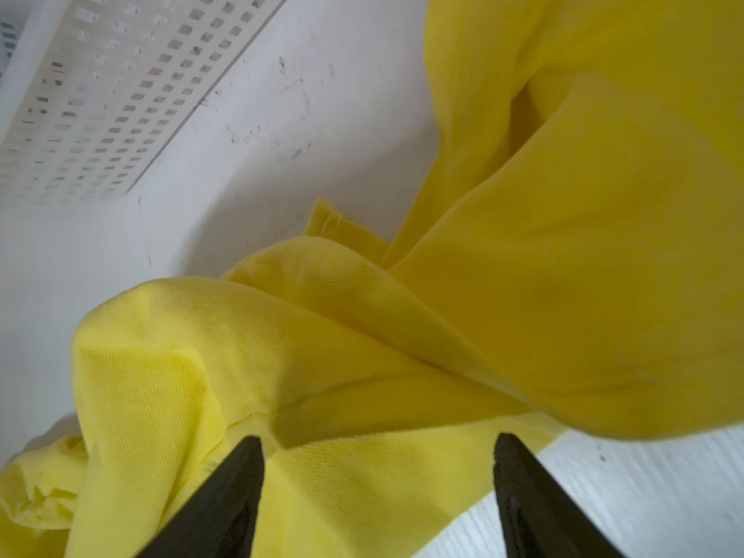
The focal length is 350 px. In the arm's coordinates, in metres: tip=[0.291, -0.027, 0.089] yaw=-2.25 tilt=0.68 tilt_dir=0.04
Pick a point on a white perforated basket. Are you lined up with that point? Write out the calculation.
White perforated basket: pixel (118, 35)
Going straight down, the gripper lands at: (451, 382)
Gap right in the image ~ -0.148 m
Gap up in the image ~ 0.157 m
Image right, in the arm's axes = (cos(yaw), sin(yaw)) = (cos(-2.25), sin(-2.25)) = (-0.628, -0.778)
Image up, in the arm's axes = (-sin(yaw), cos(yaw)) = (0.778, -0.628)
Move = gap right * image right + gap up * image up = -0.148 * (-0.628, -0.778) + 0.157 * (0.778, -0.628) = (0.215, 0.017) m
Target = tip + move = (0.291, -0.027) + (0.215, 0.017) = (0.506, -0.010) m
Length of the move = sqrt(0.215**2 + 0.017**2) = 0.216 m
Lined up (within 0.02 m)? 0.216 >= 0.02, so no
